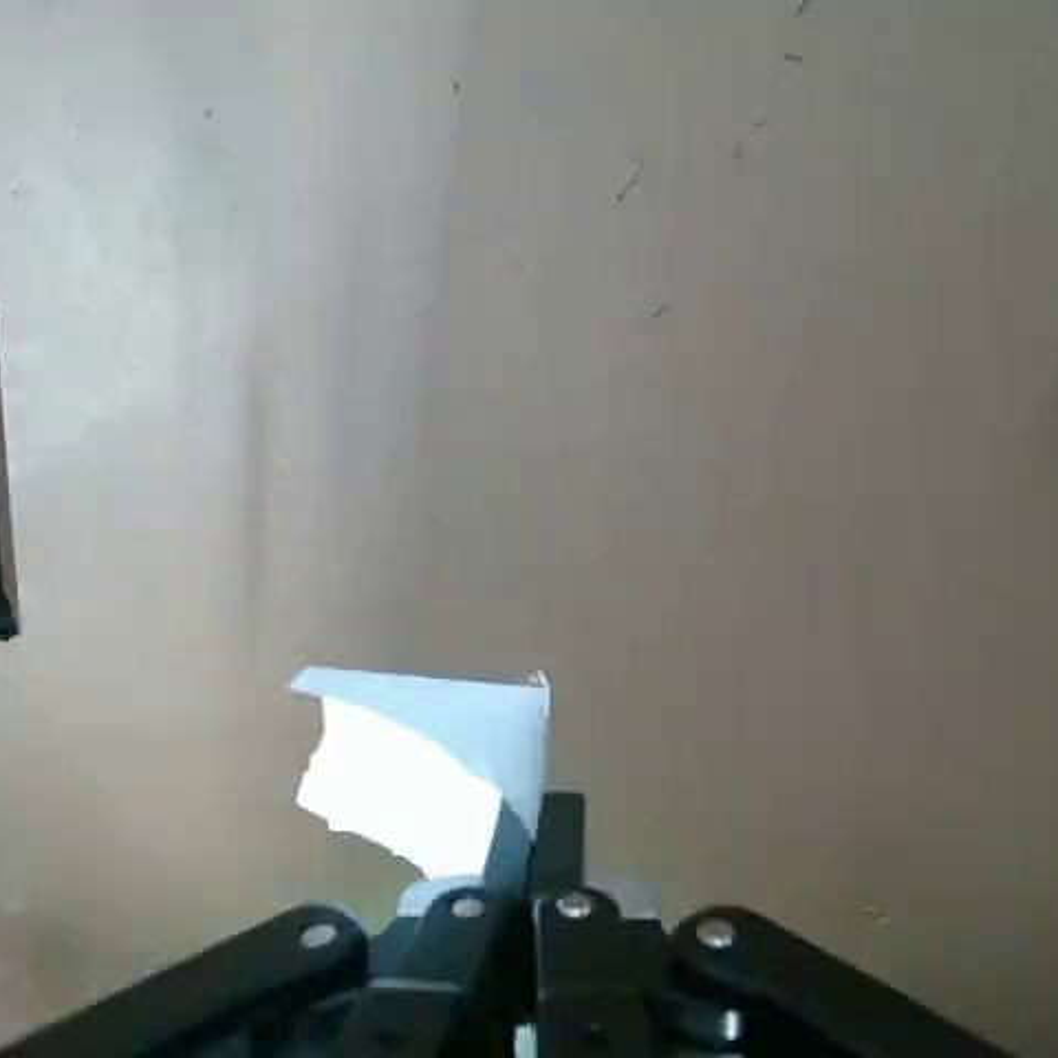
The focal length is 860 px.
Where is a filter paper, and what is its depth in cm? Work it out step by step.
Position in the image: (404, 772)
Endpoints: (411, 862), (420, 677)
Size in pixels = √((420 − 411)² + (862 − 677)²) = 185 px
True size ≈ 3.6 cm
Depth = focal length × true size / size in pixels = 860 × 3.6 / 185 = 16.7 cm
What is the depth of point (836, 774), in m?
0.505
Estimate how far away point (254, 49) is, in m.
0.369
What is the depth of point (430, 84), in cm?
36.8
